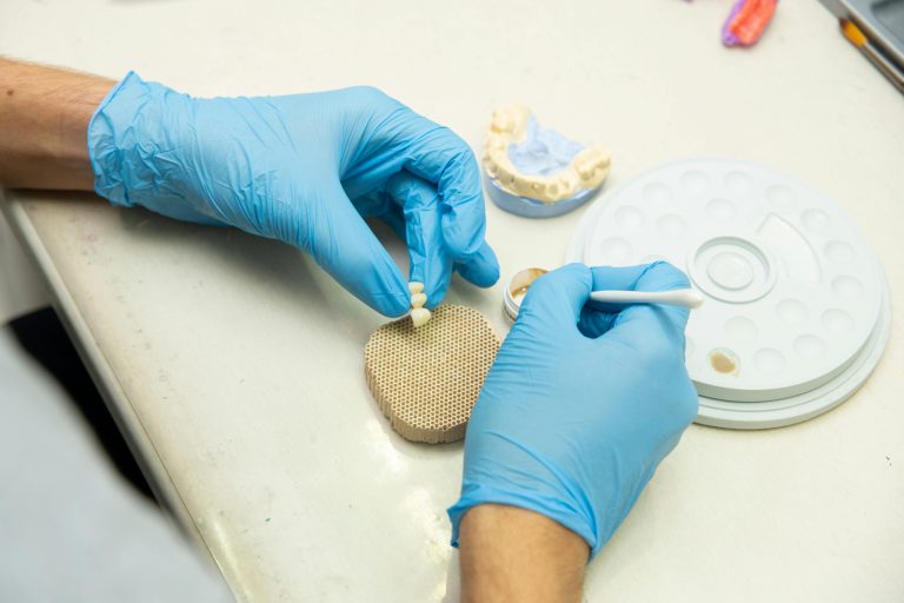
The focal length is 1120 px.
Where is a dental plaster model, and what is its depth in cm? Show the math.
Position in the image: (539, 159)
Opposite edges: (486, 138), (602, 183)
Apparent span = √((602 − 486)² + (183 − 138)²) = 124 px
Real span ≈ 6.7 cm
Depth = focal length × real span ÷ apparent span = 1120 × 6.7 ÷ 124 = 60.5 cm
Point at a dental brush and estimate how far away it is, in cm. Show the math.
Position in the image: (651, 297)
Opposite edges: (590, 296), (702, 299)
Apparent span = √((702 − 590)² + (299 − 296)²) = 112 px
Real span ≈ 5.0 cm
Depth = focal length × real span ÷ apparent span = 1120 × 5.0 ÷ 112 = 50.0 cm
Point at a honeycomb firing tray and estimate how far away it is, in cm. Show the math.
Position in the image: (431, 371)
Opposite edges: (392, 428), (473, 310)
Apparent span = √((473 − 392)² + (428 − 310)²) = 143 px
Real span ≈ 6.8 cm
Depth = focal length × real span ÷ apparent span = 1120 × 6.8 ÷ 143 = 53.3 cm
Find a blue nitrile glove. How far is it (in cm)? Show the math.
Position in the image: (304, 179)
Opposite edges: (92, 123), (484, 225)
Apparent span = √((484 − 92)² + (225 − 123)²) = 405 px
Real span ≈ 20.4 cm
Depth = focal length × real span ÷ apparent span = 1120 × 20.4 ÷ 405 = 56.4 cm
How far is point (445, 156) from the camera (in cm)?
56.6
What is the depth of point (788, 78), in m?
0.668
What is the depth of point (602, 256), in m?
0.578
